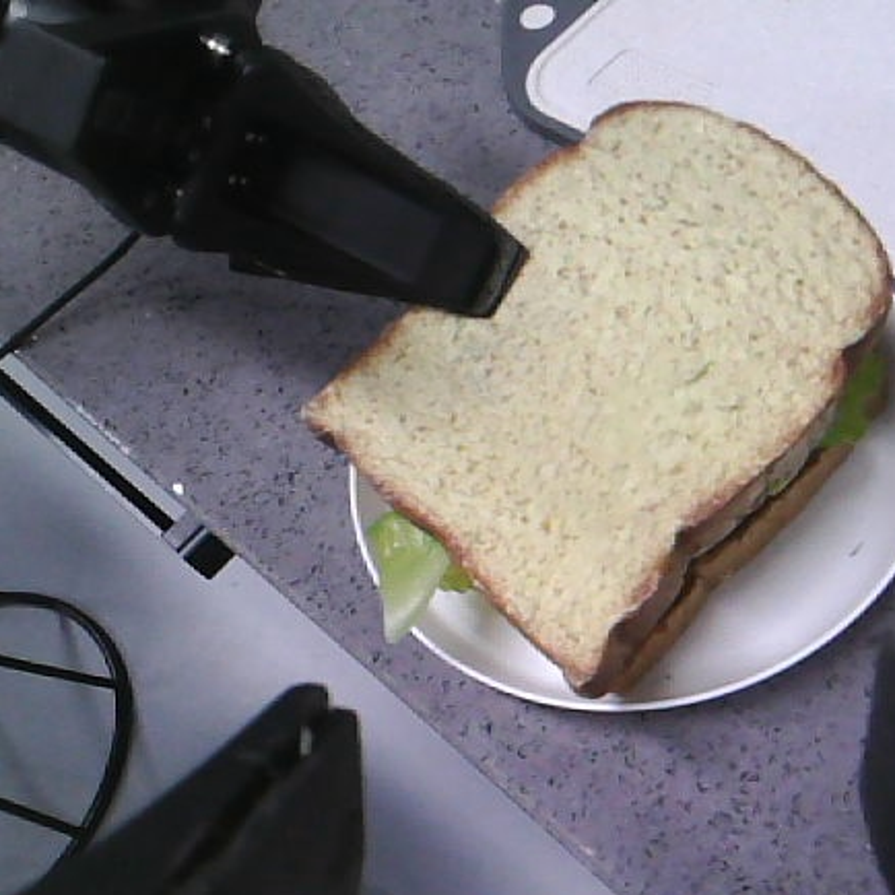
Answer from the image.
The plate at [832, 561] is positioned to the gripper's right.
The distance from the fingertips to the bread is 0.15 m.
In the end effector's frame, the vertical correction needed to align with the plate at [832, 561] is 0.06 m down.
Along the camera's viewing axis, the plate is 0.29 m out.
